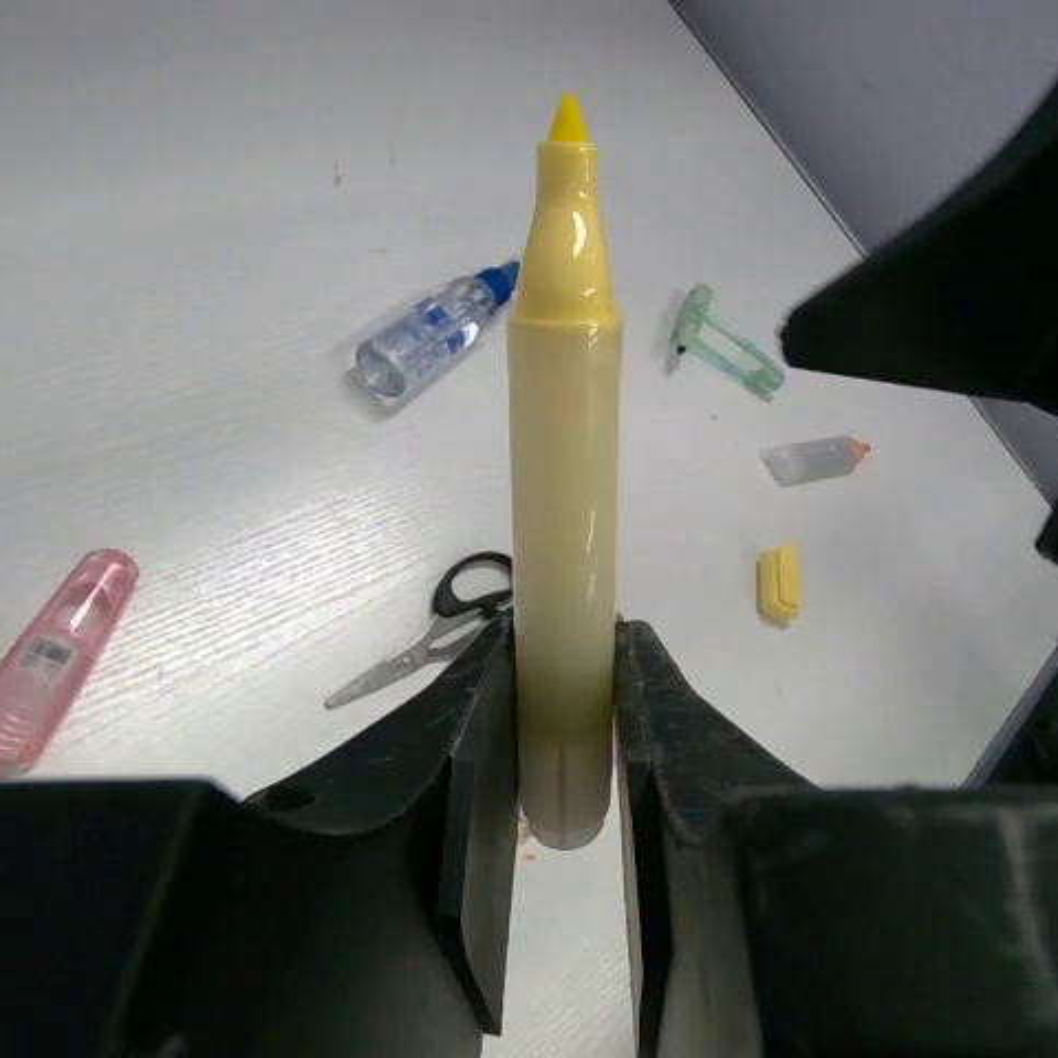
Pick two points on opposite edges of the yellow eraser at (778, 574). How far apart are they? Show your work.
Actual size ~ 4.6 cm
Edges: (778, 547), (778, 622)
Apparent size = 622 - 547 = 75 px
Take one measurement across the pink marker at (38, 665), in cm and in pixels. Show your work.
Actual size ~ 2.6 cm
Edges: (14, 648), (76, 692)
Apparent size = sqrt((76 - 14)**2 + (692 - 648)**2) = 76 px
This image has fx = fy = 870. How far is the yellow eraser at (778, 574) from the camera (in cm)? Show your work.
Depth = focal length * actual size / apparent size = 870 * 4.6 / 75 = 53.4 cm
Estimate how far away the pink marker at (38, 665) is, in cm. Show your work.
Depth = focal length * actual size / apparent size = 870 * 2.6 / 76 = 29.8 cm
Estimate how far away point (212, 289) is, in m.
0.42
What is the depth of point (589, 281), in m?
0.10
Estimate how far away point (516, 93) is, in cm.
61.2
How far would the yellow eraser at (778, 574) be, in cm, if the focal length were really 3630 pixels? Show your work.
Depth = focal length * actual size / apparent size = 3630 * 4.6 / 75 = 222.6 cm
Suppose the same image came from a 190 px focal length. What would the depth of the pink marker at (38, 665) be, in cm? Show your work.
Depth = focal length * actual size / apparent size = 190 * 2.6 / 76 = 6.5 cm
